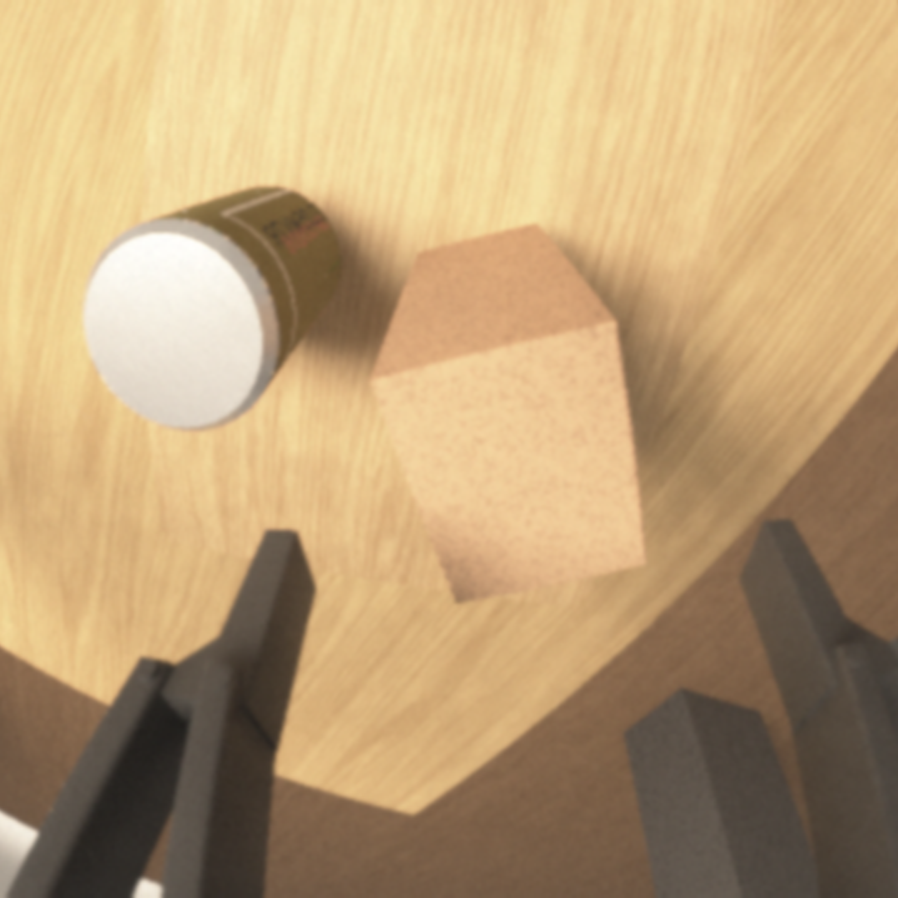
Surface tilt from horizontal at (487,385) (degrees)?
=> 0
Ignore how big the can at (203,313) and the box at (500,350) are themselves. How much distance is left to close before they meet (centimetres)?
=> 3.6
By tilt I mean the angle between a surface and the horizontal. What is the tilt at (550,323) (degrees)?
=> 90
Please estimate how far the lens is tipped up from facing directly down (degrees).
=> 31
